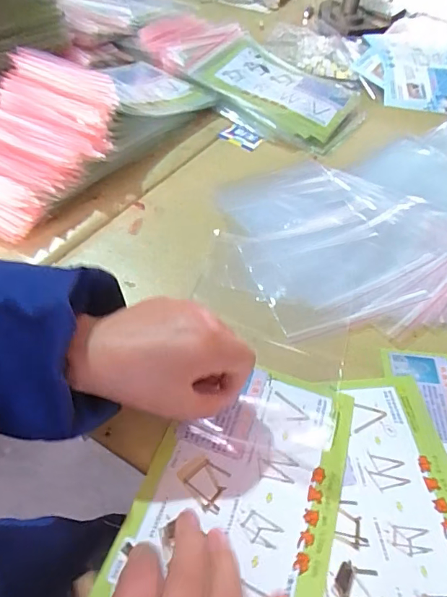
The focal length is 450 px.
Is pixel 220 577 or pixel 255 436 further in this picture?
pixel 255 436

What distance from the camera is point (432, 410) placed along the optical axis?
0.389 meters

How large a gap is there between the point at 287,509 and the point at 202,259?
259 mm

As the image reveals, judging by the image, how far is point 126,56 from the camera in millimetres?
717

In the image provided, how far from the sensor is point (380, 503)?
33.4 cm

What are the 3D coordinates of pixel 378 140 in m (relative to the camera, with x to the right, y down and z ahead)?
(0.229, -0.234, 0.665)

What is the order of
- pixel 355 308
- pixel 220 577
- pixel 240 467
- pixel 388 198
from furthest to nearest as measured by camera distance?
pixel 388 198
pixel 355 308
pixel 240 467
pixel 220 577

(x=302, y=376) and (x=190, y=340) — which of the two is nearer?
(x=190, y=340)

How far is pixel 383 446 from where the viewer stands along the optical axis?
36.3 cm

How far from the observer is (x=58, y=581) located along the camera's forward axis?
39.8cm

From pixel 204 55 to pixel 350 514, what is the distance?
2.166ft

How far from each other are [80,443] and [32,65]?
83.0 centimetres

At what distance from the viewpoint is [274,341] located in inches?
16.58

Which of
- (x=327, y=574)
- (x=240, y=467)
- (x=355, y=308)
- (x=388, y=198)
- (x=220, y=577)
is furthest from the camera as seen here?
(x=388, y=198)

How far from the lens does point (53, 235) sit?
48.8cm

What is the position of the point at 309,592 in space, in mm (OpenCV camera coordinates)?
(56, 193, 291)

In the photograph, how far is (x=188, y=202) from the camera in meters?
0.542

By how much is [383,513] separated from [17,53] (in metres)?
0.632

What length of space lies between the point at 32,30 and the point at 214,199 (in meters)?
0.354

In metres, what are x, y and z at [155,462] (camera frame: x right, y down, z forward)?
(-0.051, 0.124, 0.337)

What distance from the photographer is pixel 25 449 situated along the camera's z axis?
1036 millimetres

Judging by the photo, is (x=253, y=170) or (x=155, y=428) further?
(x=253, y=170)

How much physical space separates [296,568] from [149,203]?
396mm
